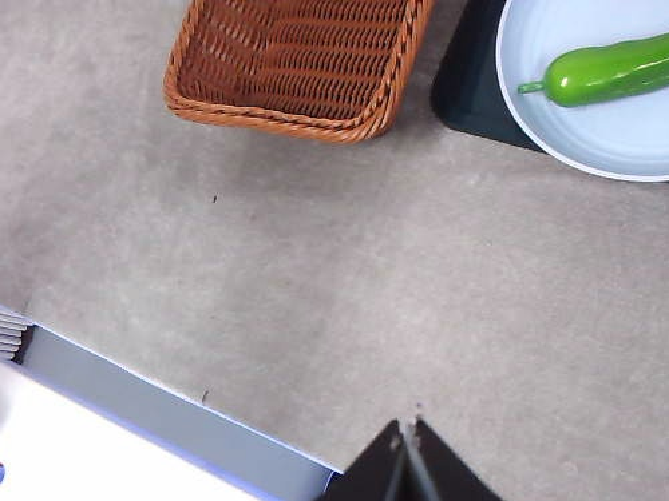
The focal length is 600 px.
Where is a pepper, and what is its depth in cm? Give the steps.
Pixel: (590, 74)
Edge pixels: (654, 36), (667, 85)
Size in the image = sqrt((667 - 654)^2 + (85 - 36)^2) = 51 px
Real size ≈ 2.8 cm
Depth = focal length * real size / size in the image = 600 * 2.8 / 51 = 32.9 cm
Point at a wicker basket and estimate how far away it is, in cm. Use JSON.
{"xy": [296, 67], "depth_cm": 46.4}
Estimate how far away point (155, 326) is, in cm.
48.0
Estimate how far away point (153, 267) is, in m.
0.49
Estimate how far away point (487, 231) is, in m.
0.39
